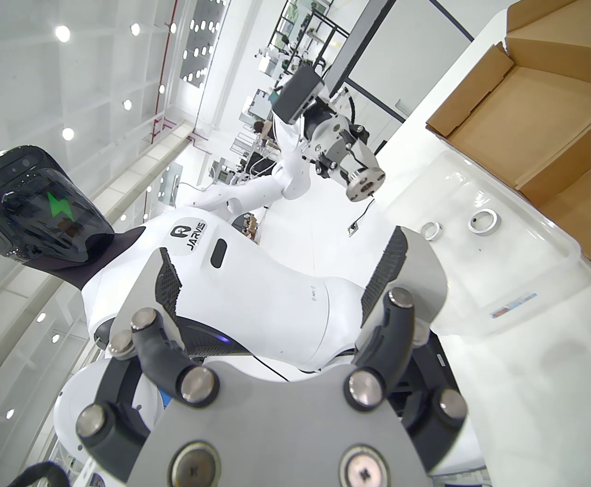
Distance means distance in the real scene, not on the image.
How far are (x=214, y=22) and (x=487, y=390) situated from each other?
224.98 inches

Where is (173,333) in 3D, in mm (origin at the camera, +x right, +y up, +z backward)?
(-40, -35, -79)

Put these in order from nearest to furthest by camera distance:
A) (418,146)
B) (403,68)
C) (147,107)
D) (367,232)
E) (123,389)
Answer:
(123,389) < (418,146) < (403,68) < (367,232) < (147,107)

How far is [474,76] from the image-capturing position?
1.495 feet

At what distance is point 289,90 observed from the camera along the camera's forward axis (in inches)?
10.68

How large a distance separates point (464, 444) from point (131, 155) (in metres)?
5.540

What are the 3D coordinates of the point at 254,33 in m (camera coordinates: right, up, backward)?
(-0.536, 3.715, -3.864)

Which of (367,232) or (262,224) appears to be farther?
(262,224)

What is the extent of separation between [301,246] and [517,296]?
266.9 centimetres

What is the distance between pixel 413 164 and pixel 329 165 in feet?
1.451

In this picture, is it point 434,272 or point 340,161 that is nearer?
point 434,272

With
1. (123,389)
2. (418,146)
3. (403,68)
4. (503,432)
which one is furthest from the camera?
(403,68)

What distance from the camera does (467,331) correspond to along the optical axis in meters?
0.351

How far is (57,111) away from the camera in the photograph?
2.820 meters

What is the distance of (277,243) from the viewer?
3638 mm

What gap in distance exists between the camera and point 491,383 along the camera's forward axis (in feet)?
0.964

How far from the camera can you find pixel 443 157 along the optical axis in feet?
1.737

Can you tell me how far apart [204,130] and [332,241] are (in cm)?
405.0

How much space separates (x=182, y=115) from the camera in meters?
4.686

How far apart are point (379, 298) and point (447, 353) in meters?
0.421

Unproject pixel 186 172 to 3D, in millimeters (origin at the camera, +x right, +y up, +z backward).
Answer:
(-2278, 1489, -5162)

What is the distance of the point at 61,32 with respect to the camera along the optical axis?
7.885 feet

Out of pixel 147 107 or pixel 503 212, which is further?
pixel 147 107
